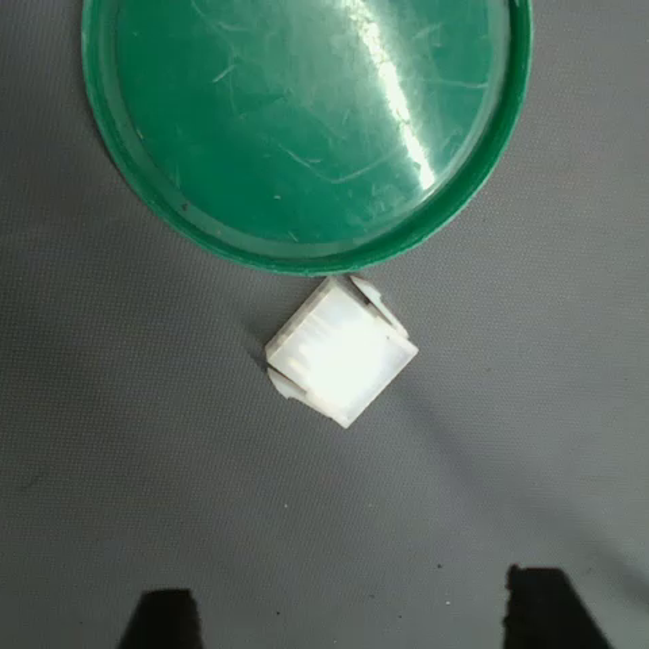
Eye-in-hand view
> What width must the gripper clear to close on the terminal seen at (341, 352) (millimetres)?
Looks like 29 millimetres.
